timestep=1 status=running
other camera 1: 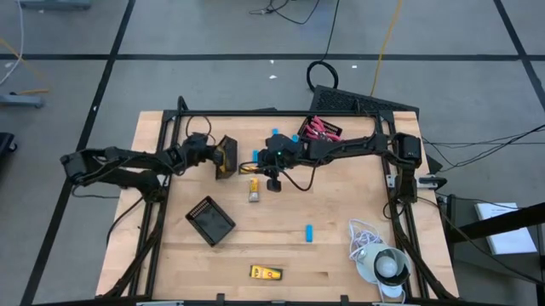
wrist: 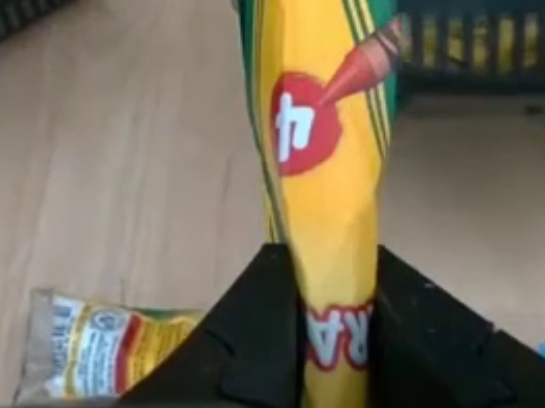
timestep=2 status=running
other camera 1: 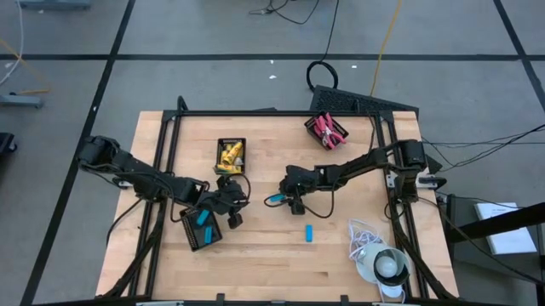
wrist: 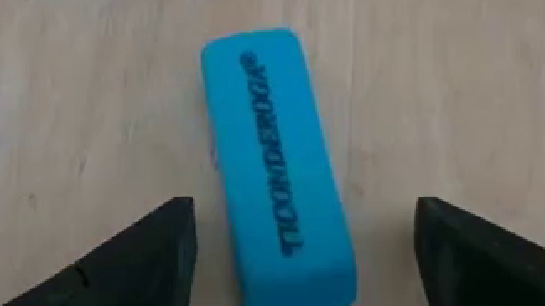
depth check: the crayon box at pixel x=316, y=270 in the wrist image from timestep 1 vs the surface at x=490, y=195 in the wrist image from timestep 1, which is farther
the surface at x=490, y=195 in the wrist image from timestep 1
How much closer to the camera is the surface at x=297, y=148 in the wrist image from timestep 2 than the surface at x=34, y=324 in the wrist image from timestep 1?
118 mm
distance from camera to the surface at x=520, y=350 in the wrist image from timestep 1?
about 72 mm
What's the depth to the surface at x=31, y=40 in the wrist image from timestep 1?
about 280 mm
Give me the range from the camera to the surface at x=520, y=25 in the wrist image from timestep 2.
about 133 mm
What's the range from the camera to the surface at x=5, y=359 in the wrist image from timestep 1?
about 221 mm
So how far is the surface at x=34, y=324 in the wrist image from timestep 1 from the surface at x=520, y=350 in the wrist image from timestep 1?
about 188 mm
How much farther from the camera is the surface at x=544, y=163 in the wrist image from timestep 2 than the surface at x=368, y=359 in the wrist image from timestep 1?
34 mm
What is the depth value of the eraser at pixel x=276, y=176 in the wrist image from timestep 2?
about 106 mm
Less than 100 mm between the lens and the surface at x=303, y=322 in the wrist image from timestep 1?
yes
